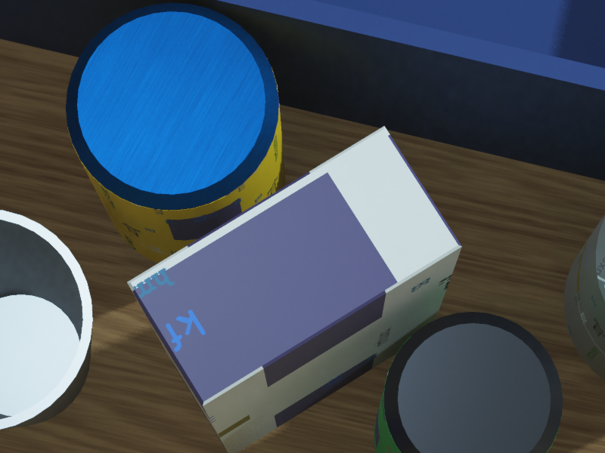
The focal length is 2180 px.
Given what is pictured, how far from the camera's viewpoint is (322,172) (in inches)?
23.92

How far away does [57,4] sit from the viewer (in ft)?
2.40

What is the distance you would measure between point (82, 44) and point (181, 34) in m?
0.11

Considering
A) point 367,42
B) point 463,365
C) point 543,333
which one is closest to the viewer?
point 463,365

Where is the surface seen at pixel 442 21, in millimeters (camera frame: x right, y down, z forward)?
(51, -75, 798)

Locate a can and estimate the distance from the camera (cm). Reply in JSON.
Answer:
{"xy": [175, 124], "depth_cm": 66.9}

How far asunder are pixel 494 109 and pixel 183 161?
0.390ft

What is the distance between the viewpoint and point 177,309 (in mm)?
601

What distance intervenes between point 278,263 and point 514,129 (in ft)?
0.56

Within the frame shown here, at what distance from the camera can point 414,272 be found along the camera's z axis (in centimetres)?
60.2

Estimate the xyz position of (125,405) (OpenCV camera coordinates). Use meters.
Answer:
(-0.063, 0.064, 0.776)

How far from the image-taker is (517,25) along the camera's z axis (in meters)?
0.80

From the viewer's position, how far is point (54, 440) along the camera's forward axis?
0.77 meters

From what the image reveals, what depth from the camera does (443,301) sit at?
30.78 inches

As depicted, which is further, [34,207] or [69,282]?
[34,207]

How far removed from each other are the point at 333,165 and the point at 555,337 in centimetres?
19.8

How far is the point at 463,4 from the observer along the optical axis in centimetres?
79.9

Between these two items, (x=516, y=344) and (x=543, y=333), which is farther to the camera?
(x=543, y=333)
